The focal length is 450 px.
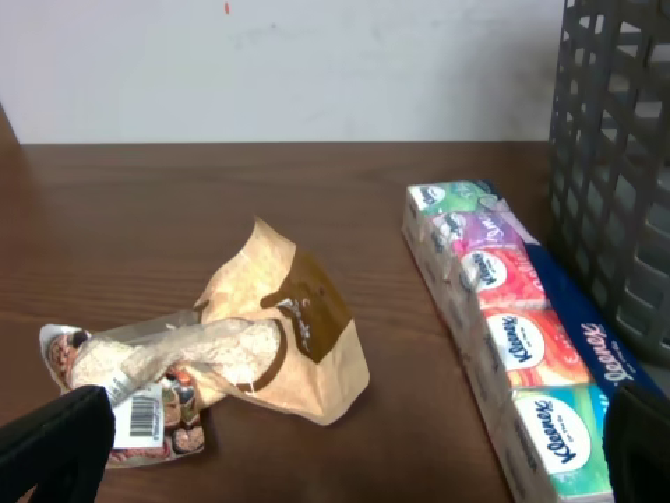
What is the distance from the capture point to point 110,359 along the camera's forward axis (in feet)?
0.836

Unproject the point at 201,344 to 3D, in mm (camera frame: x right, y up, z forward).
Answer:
(-81, -57, 275)

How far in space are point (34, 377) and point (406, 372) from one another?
25.8cm

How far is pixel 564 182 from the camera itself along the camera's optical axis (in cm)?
35.1

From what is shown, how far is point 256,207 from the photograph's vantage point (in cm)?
48.4

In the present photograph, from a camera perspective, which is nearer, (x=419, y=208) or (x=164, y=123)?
(x=419, y=208)

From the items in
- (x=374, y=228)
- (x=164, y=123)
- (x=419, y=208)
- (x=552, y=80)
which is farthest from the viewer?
(x=164, y=123)

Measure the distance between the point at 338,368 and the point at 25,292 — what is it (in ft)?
0.974

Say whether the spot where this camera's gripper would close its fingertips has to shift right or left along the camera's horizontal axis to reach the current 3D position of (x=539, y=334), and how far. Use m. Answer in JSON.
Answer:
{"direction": "right", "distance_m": 0.113}

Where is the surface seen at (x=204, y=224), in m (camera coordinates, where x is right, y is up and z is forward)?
(-0.134, 0.028, 0.462)

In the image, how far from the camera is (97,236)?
451mm

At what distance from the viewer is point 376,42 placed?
1.750 feet

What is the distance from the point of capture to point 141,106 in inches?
23.92

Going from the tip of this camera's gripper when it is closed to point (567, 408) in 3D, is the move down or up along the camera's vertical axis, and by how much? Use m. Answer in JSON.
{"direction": "down", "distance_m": 0.039}

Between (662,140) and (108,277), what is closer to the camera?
(662,140)

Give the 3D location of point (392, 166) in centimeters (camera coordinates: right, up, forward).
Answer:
(6.9, 10.1, 54.5)

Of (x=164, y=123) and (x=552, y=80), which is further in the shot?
(x=164, y=123)

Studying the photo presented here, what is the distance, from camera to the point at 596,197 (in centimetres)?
30.1

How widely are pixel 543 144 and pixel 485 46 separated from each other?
0.480 ft

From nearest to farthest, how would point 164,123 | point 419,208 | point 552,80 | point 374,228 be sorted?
point 419,208, point 374,228, point 552,80, point 164,123

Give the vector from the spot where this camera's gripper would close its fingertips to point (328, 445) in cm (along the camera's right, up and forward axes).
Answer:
(-0.1, -7.8, 16.6)

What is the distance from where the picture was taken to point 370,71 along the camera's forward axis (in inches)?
21.85

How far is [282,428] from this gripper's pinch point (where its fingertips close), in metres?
0.192

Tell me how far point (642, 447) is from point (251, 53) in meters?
0.572

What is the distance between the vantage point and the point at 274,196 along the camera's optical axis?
0.502 metres

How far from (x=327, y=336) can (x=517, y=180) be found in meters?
0.327

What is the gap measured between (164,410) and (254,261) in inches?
4.73
